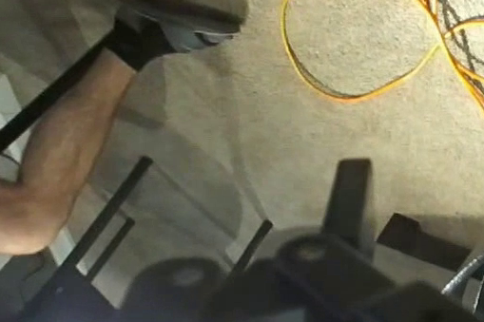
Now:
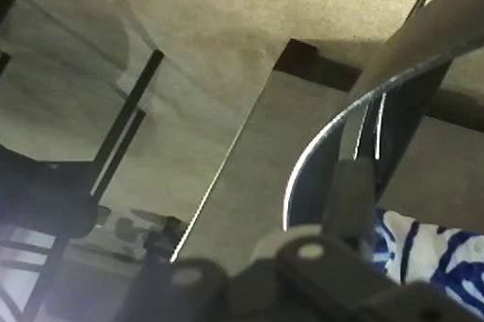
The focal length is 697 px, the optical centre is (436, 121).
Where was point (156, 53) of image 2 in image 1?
[265, 223]
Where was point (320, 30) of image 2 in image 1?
[424, 206]
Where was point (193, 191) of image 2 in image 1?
out of view
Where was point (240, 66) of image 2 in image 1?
hidden
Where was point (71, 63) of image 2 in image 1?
[187, 229]
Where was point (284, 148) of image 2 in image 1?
out of view
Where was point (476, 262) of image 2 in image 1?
out of view
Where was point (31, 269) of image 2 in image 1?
out of view
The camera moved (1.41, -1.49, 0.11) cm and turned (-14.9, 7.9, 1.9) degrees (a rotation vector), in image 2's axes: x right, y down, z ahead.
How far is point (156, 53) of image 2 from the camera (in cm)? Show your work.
In image 1: (265, 223)
Lens distortion: small
Corrected for the turn = (265, 223) rotated by (14.9, -7.9, -1.9) degrees = (160, 48)
Shift in y = 48 - 53 = -5 px, too small to triangulate
Estimated depth: about 203.8 cm
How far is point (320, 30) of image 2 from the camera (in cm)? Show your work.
In image 1: (424, 206)
Lens distortion: small
Corrected for the turn = (424, 206) rotated by (14.9, -7.9, -1.9) degrees = (326, 25)
Shift in x = 326 - 320 = 6 px, too small to triangulate
Estimated depth: about 176.9 cm
